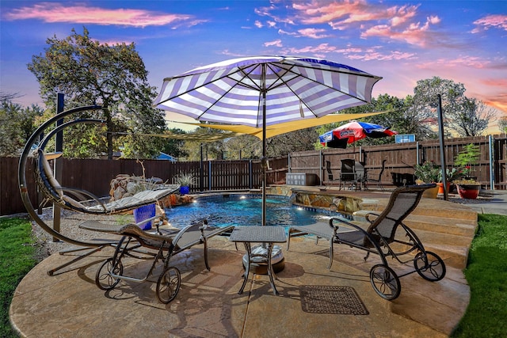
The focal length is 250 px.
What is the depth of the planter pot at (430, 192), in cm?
525.8
